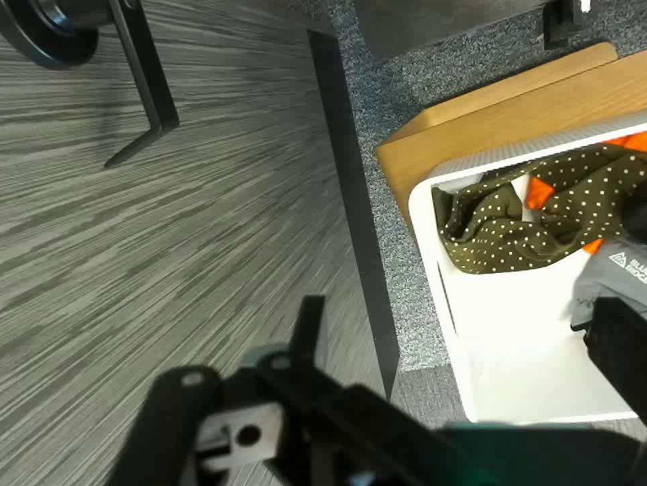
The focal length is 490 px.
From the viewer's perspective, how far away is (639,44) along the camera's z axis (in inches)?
41.68

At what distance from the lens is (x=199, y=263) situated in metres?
0.537

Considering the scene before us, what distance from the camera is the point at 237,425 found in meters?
0.112

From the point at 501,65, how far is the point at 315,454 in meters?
1.255

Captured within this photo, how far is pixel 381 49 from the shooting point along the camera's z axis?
1.462 feet

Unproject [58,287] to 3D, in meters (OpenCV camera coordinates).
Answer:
(-0.188, 0.032, 0.373)

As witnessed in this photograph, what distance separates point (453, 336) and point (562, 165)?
221 millimetres

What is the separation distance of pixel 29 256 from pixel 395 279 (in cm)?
111.4

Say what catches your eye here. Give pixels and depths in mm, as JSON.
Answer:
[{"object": "box", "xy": [429, 263], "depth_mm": 516}, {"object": "dotted green cloth", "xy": [553, 208], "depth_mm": 551}]

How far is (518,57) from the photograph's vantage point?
1157 mm

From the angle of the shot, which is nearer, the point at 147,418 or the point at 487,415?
the point at 147,418

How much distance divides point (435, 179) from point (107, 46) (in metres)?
0.310

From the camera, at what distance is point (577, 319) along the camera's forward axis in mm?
609

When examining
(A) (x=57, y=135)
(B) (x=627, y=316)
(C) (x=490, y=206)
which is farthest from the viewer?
(C) (x=490, y=206)

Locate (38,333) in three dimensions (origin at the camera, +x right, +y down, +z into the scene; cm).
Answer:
(-19.2, 6.2, 35.4)

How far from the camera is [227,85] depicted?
2.109 ft

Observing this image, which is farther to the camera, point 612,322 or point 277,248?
point 277,248

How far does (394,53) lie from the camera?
0.442 metres
